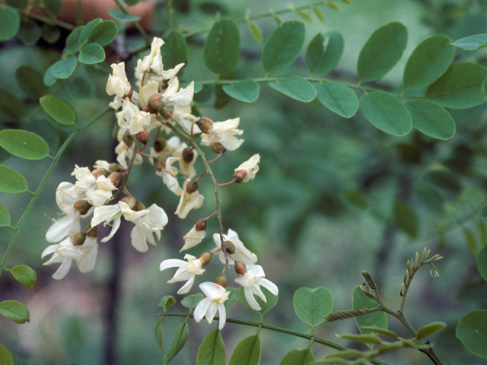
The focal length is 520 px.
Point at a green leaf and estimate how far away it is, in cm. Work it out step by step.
Location: (368, 317)
Opposite edges: (354, 287), (373, 347)
Size in the image = sqrt((373 - 354)^2 + (347 - 287)^2) = 63 px
Real size: about 3.1 cm
Distance = focal length * real size / size in the image = 520 * 3.1 / 63 = 25.6 cm
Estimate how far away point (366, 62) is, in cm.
31.1
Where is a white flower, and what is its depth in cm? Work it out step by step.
Location: (211, 303)
Opposite edges: (211, 322), (213, 283)
Size in the image = sqrt((213 - 211)^2 + (322 - 283)^2) = 39 px
Real size: about 1.8 cm
Distance = focal length * real size / size in the image = 520 * 1.8 / 39 = 24.0 cm
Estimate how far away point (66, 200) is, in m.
0.259
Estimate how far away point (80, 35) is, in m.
0.283
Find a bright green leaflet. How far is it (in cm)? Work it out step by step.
Location: (382, 52)
Opposite edges: (361, 80), (402, 24)
Size in the image = sqrt((402 - 361)^2 + (80 - 24)^2) = 69 px
Real size: about 4.1 cm
Distance = focal length * real size / size in the image = 520 * 4.1 / 69 = 30.9 cm
